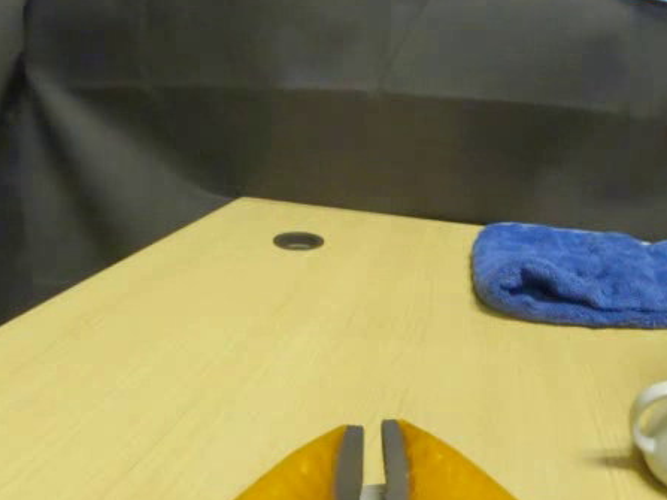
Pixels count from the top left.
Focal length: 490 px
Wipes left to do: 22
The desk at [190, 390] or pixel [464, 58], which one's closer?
desk at [190, 390]
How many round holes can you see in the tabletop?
One hole
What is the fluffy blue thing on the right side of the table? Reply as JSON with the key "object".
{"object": "towel"}
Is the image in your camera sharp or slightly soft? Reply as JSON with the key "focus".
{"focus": "slightly soft"}
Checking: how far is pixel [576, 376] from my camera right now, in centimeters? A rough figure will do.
32
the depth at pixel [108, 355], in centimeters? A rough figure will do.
33
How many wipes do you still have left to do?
22 wipes
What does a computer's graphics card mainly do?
It processes and produces the images shown on the screen.
